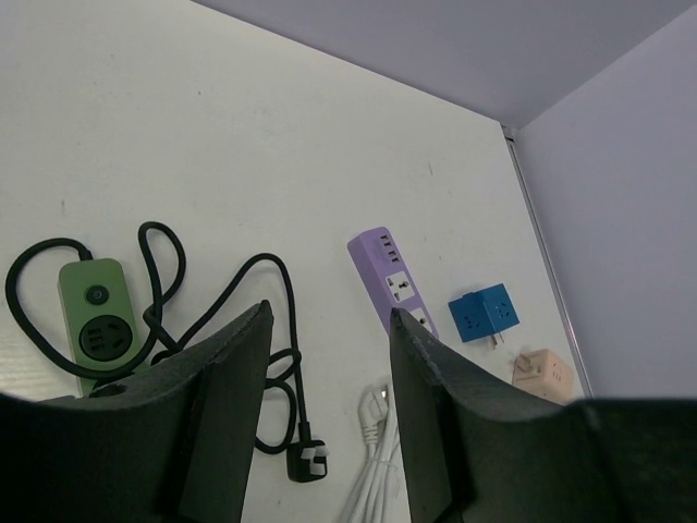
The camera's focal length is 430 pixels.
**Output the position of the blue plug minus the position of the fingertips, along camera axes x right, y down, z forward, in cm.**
18.2, 4.6, 40.1

